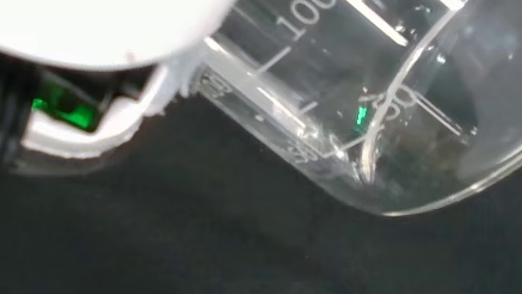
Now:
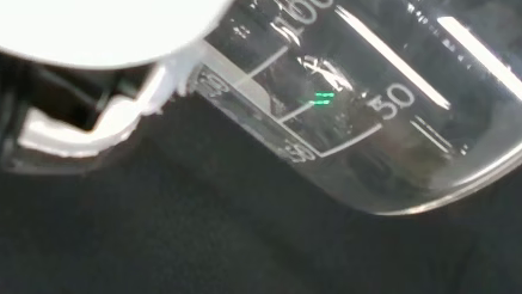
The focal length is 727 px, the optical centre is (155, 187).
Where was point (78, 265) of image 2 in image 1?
out of view
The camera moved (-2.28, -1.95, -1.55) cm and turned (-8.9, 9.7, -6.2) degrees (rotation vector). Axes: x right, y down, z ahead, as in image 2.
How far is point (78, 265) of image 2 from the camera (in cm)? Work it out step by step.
In image 1: out of view, so can't triangulate
Estimated depth ≈ 25.8 cm
